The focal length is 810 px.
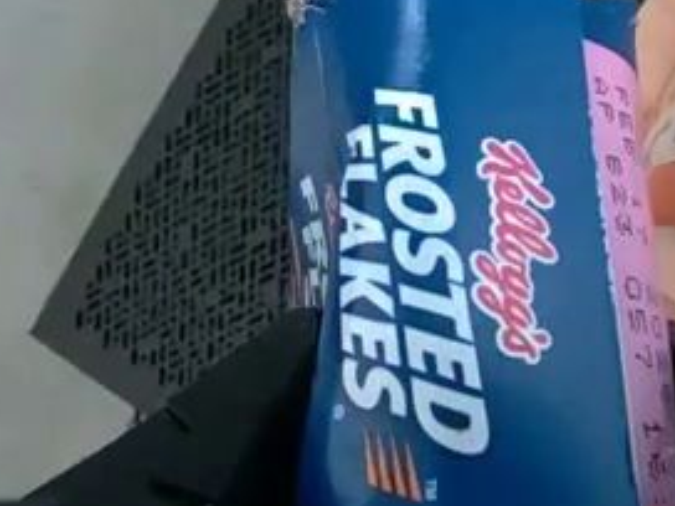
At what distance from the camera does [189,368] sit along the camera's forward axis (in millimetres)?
706

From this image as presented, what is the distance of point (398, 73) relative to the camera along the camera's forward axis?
0.266 ft

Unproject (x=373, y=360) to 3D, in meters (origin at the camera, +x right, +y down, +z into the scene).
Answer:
(0.003, 0.010, 0.073)

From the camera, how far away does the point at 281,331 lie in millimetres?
96

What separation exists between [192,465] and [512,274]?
0.03 metres

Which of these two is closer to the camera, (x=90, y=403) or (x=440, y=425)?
(x=440, y=425)

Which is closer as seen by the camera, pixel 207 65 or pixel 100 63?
pixel 207 65

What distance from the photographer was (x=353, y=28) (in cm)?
8.6

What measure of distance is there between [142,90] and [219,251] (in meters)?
0.72

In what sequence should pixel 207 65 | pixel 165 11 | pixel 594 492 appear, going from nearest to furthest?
pixel 594 492
pixel 207 65
pixel 165 11

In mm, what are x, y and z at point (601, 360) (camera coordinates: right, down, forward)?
(24, 10, 72)

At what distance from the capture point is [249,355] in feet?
0.29

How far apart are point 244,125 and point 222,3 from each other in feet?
0.36

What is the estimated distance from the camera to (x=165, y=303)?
70.9 cm

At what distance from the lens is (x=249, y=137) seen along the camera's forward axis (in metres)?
0.69

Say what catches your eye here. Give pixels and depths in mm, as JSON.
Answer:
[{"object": "blue box", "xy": [470, 321], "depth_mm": 72}]

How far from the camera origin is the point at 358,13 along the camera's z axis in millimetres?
87

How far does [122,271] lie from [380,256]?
2.198 feet
